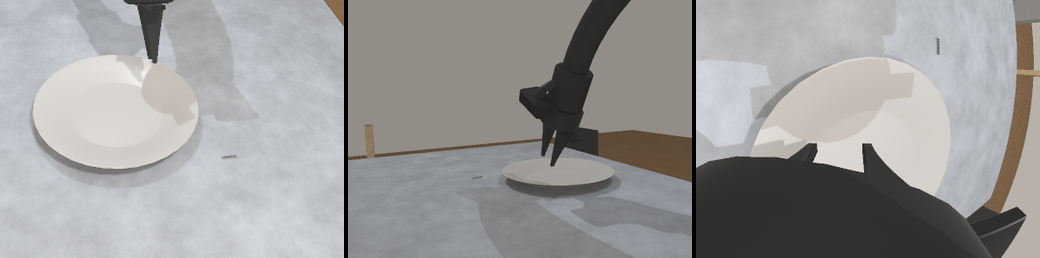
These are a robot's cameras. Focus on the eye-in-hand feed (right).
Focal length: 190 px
From where the camera stands, is the spot at pixel (700,57) or the spot at pixel (898,84) closer?
The spot at pixel (700,57).
what depth is the plate at (864,115) at
Don't use digits.
One hundred eighty-three millimetres.
distance the plate at (864,115) and the spot at pixel (700,57)
Don't use digits.
One hundred sixty millimetres.
Measure how far the spot at pixel (898,84) and the spot at pixel (708,89) are from each other. Don't use digits.
One hundred seventy-five millimetres.
